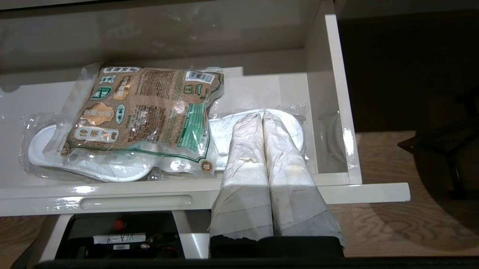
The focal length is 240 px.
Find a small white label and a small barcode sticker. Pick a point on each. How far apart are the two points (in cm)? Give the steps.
Small white label: at (125, 237), depth ~ 59.4 cm
Small barcode sticker: at (193, 77), depth ~ 47.1 cm
Gap across the image ~ 41.5 cm
Depth gap = 59.4 - 47.1 = 12.3 cm
Total distance = sqrt(gap across the image**2 + depth gap**2) = sqrt(41.5**2 + 12.3**2) = 43.3 cm
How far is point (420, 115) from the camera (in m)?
0.882
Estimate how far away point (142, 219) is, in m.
0.597
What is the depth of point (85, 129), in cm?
43.9
